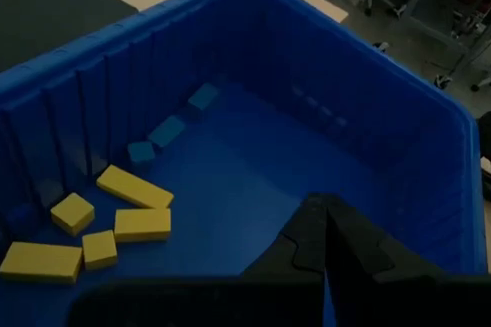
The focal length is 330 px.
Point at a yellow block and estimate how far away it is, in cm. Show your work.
Position in the image: (122, 183)
Edge pixels: (102, 174), (168, 206)
Apparent size = sqrt((168 - 102)**2 + (206 - 174)**2) = 73 px
Actual size ~ 8.9 cm
Distance from the camera = focal length * actual size / apparent size = 330 * 8.9 / 73 = 40.2 cm
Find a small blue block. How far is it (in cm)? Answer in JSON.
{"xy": [204, 96], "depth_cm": 53.5}
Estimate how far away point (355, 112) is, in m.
0.547
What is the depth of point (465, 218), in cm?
33.4
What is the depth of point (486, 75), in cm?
320.3
